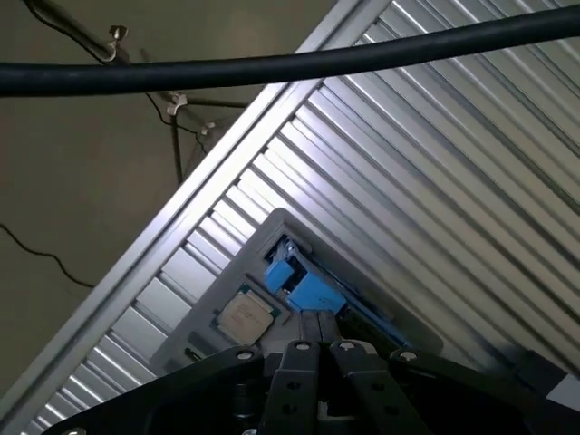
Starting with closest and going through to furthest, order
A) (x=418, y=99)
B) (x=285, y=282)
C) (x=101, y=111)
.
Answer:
(x=285, y=282) < (x=418, y=99) < (x=101, y=111)

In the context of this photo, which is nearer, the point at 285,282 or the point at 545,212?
the point at 285,282

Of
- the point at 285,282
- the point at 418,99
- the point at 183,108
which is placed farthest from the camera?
the point at 183,108

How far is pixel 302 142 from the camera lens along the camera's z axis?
0.342 metres

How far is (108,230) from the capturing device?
118.9cm

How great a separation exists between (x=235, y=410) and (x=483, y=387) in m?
0.066

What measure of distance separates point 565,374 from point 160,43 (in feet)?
4.268

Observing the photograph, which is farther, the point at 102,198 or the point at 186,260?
the point at 102,198

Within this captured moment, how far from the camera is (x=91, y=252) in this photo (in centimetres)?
119.4

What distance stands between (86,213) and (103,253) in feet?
0.478

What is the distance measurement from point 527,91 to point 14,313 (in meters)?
1.532

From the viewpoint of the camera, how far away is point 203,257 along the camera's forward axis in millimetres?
350

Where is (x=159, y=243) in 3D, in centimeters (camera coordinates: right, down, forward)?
(-12.7, 2.2, 34.9)

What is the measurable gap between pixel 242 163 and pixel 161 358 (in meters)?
0.204

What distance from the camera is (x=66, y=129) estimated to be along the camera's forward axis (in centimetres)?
117.8

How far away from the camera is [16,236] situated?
119.9 cm

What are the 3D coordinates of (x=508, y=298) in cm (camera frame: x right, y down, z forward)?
(22.0, 7.8, 35.4)

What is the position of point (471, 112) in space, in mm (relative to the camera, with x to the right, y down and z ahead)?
(175, -105, 341)

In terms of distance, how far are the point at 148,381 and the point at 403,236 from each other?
294 mm

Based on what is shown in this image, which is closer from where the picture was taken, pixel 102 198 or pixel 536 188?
pixel 536 188

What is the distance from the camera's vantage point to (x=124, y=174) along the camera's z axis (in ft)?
3.872

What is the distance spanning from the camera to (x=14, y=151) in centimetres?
118.4

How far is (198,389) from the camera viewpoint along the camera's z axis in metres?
0.089
